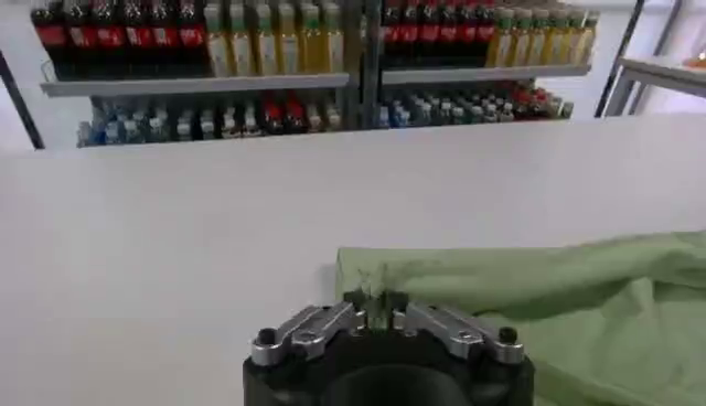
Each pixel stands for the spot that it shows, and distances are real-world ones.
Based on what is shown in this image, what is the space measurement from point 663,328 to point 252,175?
0.418 m

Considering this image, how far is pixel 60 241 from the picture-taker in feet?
1.113

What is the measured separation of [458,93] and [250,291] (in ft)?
4.987

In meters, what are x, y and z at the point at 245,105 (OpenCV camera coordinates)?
(-0.408, -0.385, 1.367)

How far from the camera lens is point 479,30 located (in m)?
1.282

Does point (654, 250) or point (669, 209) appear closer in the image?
point (654, 250)

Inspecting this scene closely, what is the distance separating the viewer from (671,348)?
0.823 ft

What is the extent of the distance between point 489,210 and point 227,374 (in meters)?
0.303

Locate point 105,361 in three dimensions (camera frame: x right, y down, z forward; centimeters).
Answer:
(-16.6, 10.3, 24.1)

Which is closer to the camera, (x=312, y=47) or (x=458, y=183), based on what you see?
(x=458, y=183)

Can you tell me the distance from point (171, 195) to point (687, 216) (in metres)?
0.576

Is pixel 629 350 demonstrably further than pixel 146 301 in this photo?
No

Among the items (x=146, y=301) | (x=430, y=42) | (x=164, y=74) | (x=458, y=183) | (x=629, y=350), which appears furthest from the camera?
(x=430, y=42)

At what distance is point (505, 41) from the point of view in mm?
1316

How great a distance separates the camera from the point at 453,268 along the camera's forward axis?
11.46 inches

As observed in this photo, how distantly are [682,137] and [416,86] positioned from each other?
105.2cm

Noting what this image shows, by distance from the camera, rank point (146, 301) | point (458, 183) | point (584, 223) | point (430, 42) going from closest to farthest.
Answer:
point (146, 301) < point (584, 223) < point (458, 183) < point (430, 42)

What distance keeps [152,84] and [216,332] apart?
1055 millimetres

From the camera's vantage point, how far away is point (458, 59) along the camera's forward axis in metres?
1.326

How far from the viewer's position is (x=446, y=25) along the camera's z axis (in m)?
1.251

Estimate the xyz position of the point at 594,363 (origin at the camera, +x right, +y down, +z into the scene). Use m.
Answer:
(0.160, 0.104, 0.240)

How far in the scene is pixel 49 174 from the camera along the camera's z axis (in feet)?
1.428

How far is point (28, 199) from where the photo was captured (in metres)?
0.391
